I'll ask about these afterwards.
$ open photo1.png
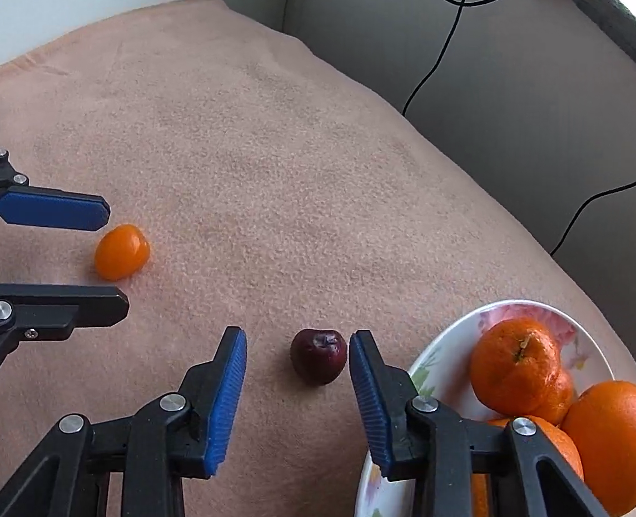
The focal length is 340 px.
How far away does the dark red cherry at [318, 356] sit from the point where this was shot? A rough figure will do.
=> 0.13 meters
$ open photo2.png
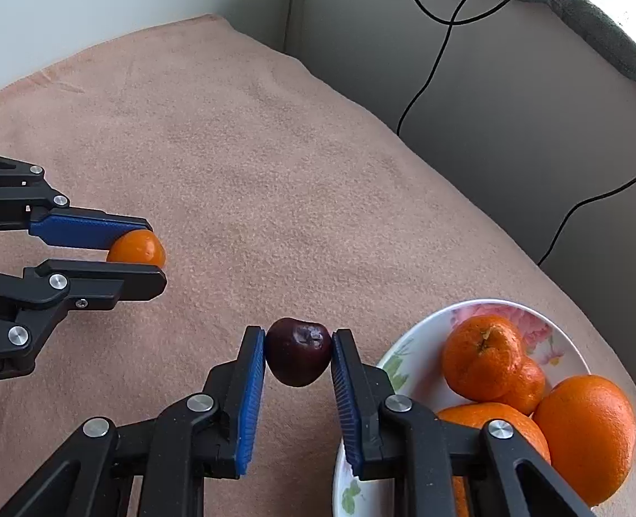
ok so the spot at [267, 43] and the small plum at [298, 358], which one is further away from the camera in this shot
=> the spot at [267, 43]
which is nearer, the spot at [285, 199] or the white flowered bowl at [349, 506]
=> the white flowered bowl at [349, 506]
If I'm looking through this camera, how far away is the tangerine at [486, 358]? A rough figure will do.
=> 0.13 meters
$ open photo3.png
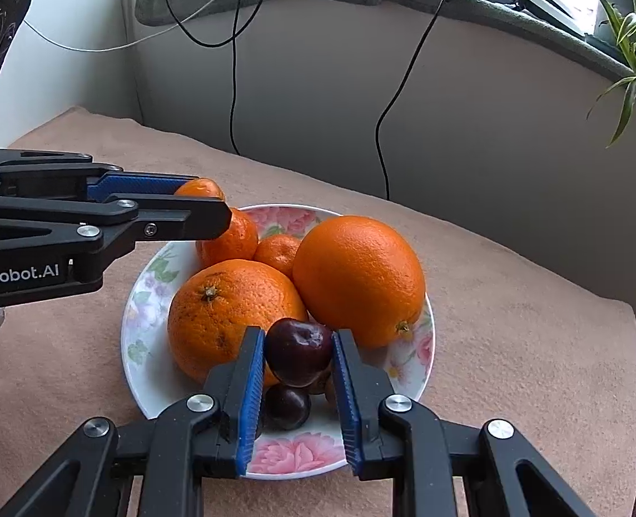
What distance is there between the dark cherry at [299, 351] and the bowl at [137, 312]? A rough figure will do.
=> 0.12 meters
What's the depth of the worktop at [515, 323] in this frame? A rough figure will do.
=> 0.23 meters
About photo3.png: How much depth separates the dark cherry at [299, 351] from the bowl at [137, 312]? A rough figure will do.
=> 0.07 meters
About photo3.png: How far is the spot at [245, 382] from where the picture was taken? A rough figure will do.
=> 0.09 meters
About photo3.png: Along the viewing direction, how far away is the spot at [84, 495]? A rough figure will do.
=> 0.04 meters
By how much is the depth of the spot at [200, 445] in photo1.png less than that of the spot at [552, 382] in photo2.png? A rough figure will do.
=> 0.10 meters
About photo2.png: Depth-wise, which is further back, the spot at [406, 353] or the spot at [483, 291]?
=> the spot at [483, 291]
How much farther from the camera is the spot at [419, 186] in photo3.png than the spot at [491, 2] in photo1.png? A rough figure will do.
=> 0.19 meters
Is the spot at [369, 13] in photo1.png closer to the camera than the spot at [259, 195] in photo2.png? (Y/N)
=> N
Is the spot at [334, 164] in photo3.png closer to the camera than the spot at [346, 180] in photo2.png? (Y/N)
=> N
